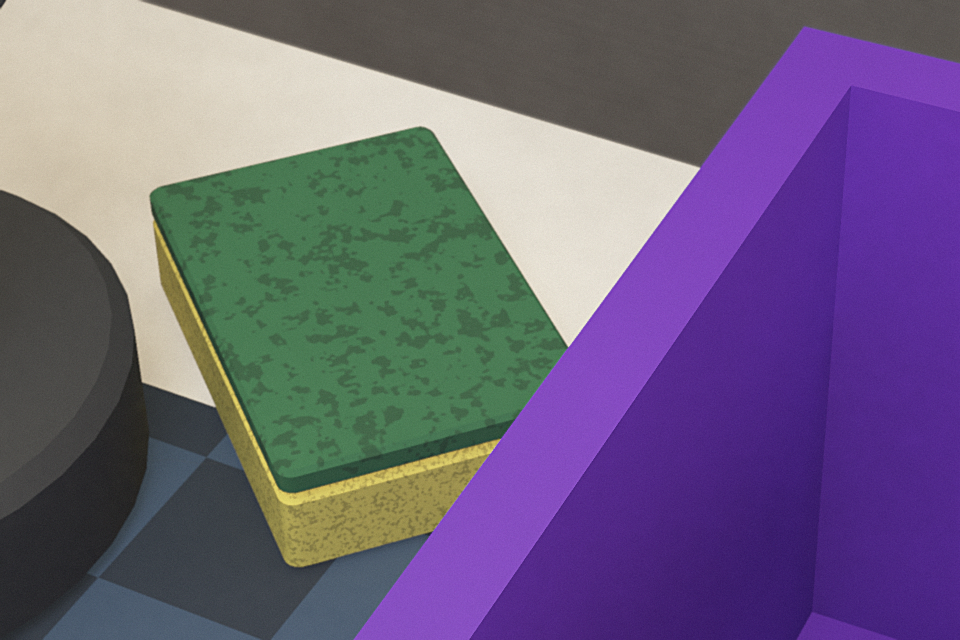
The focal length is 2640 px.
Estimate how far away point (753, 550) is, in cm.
43.6
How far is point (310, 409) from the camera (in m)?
0.500
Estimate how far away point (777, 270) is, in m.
0.404
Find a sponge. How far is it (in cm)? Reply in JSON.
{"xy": [352, 333], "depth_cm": 51.8}
